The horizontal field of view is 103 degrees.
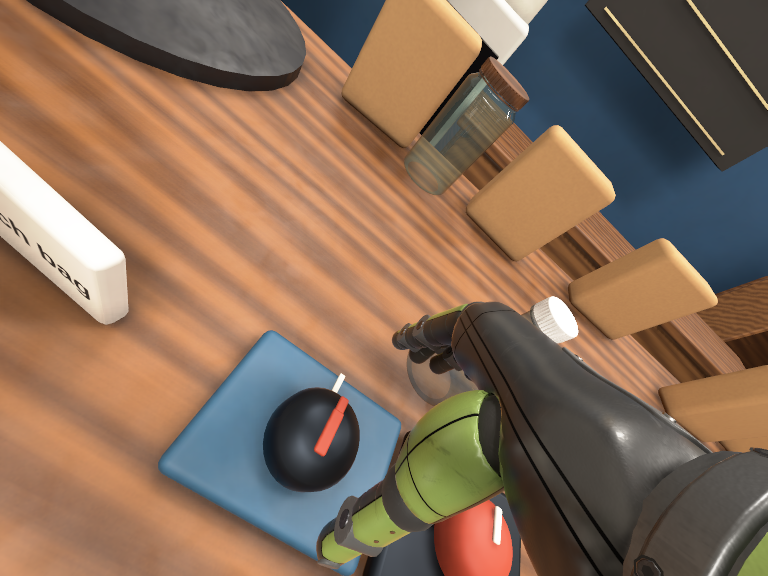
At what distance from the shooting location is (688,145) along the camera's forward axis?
2099 millimetres

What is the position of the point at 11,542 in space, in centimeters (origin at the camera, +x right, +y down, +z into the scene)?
(-20.4, 13.9, 16.9)

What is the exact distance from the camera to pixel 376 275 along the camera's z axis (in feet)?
1.405

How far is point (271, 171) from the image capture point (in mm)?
412

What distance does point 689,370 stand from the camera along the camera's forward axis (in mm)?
1570

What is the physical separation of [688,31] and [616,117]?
62.1 cm

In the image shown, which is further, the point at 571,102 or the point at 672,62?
the point at 571,102

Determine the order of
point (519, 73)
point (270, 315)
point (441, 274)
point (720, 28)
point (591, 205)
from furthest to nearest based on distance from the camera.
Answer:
1. point (519, 73)
2. point (720, 28)
3. point (591, 205)
4. point (441, 274)
5. point (270, 315)

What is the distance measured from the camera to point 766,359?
2.270m

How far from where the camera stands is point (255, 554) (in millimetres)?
221

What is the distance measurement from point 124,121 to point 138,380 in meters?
0.279

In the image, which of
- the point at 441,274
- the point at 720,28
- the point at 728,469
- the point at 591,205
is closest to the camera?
the point at 728,469

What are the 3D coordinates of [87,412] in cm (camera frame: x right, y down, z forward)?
(-20.0, 8.4, 20.9)

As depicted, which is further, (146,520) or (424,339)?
(146,520)

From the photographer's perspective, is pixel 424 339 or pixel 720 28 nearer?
pixel 424 339

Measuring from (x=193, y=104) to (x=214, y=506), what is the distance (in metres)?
0.442

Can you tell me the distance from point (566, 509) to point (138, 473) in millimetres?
263

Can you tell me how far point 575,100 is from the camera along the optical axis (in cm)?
215.2

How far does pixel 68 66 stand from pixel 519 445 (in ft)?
1.685

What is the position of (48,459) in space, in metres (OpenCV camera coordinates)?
(-0.206, 0.105, 0.190)

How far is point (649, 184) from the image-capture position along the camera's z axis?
2313 millimetres

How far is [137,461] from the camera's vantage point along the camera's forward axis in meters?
0.211

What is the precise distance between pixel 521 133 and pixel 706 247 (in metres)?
2.136
